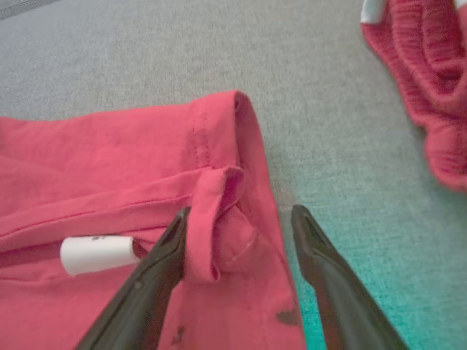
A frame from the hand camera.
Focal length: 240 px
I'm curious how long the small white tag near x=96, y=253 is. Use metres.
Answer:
I'd say 0.028 m.
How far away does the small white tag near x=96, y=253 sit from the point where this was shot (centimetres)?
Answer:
8.8 cm.
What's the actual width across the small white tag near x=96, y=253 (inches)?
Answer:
Best guess: 0.5 in.
